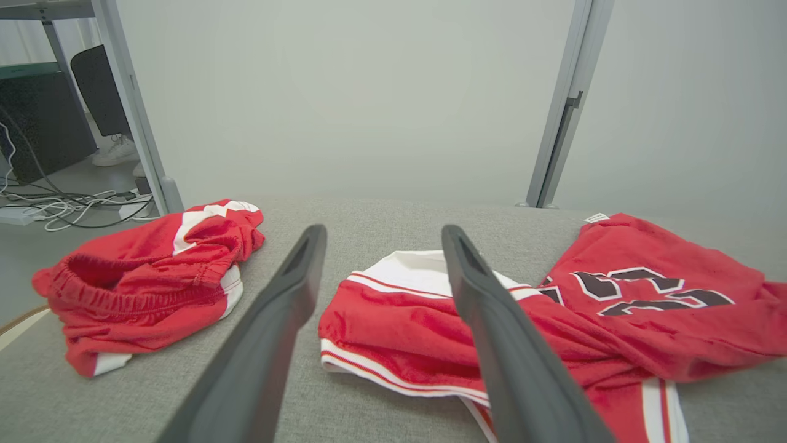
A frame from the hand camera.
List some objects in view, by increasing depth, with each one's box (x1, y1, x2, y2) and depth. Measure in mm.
red sports jersey: [319, 214, 787, 442]; 206 mm
red sports jersey: [33, 200, 264, 377]; 218 mm
white power strip: [119, 201, 152, 220]; 1120 mm
white shoe: [92, 135, 140, 167]; 1543 mm

